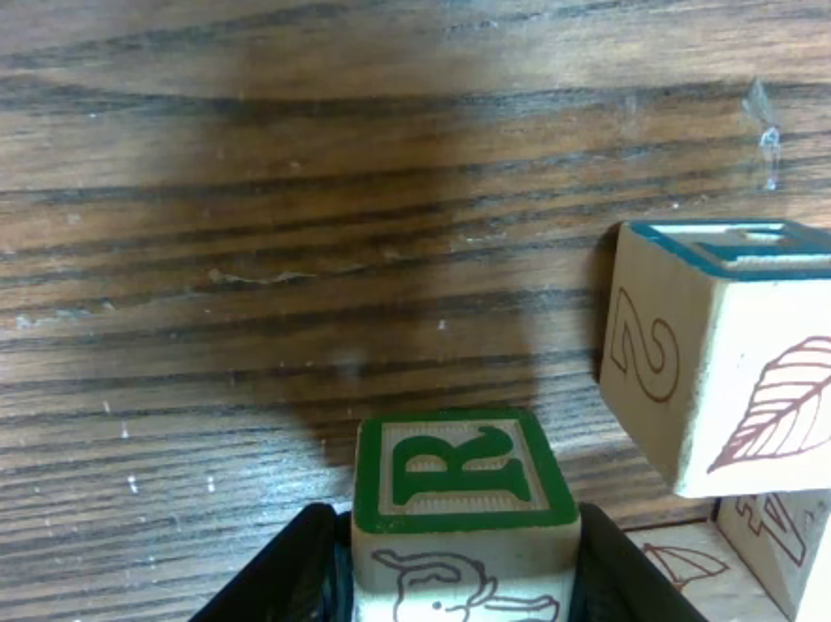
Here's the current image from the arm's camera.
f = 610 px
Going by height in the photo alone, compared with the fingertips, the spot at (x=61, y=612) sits lower.
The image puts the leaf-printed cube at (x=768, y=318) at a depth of 0.071 m.
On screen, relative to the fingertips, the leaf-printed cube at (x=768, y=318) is higher.
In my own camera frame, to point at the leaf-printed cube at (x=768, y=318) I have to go up.
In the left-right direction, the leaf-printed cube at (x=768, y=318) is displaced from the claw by 0.039 m to the right.
